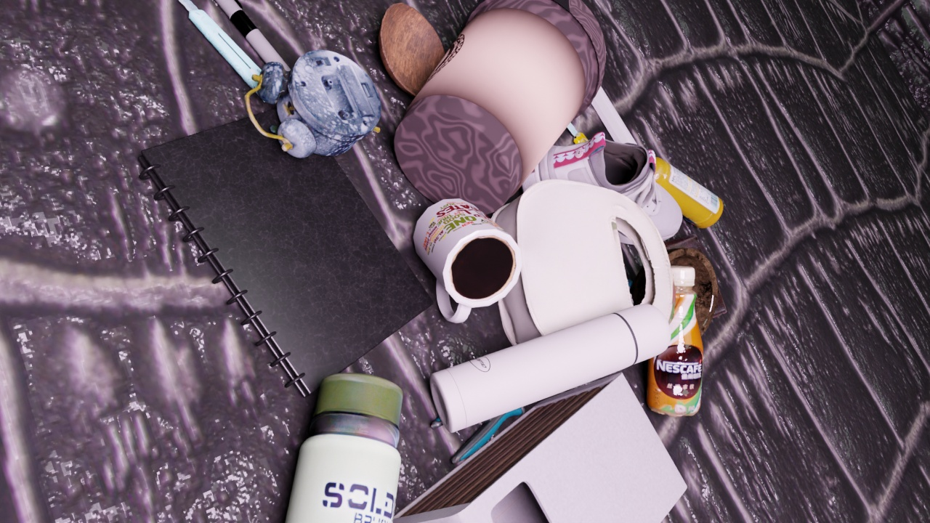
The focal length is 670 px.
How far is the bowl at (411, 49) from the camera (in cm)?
74.4
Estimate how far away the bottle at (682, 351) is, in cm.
75.7
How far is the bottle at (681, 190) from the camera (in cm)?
94.4
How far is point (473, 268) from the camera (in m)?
0.589
